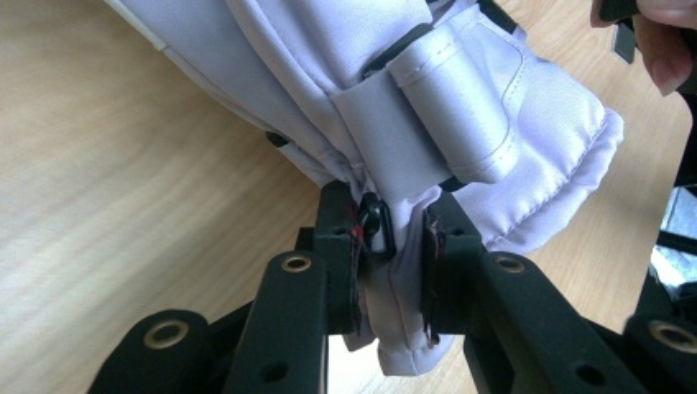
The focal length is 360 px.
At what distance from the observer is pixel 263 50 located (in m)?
0.079

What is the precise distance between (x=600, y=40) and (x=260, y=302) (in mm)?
377

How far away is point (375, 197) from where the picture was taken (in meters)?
0.088

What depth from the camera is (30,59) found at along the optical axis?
0.146 meters

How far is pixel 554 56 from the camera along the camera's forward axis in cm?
27.8

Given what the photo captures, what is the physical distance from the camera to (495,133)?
0.074 meters

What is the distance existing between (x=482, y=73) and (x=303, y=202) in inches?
4.24

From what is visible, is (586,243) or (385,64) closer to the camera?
(385,64)

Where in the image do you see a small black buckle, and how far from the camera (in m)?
[373,224], 0.087 m

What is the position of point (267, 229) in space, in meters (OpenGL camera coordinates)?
(-0.036, -0.014, -0.158)

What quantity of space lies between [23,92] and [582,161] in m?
0.215

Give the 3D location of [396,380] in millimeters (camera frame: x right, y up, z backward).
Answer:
(21, -81, -158)

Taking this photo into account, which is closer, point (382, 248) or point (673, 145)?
point (382, 248)

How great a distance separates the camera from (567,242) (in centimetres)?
22.0

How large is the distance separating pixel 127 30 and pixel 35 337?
0.133 m

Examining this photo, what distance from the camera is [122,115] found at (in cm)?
15.2

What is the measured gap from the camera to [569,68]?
11.03 inches

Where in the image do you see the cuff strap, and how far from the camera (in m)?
[456, 115], 0.072 m

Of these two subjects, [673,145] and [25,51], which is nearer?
[25,51]
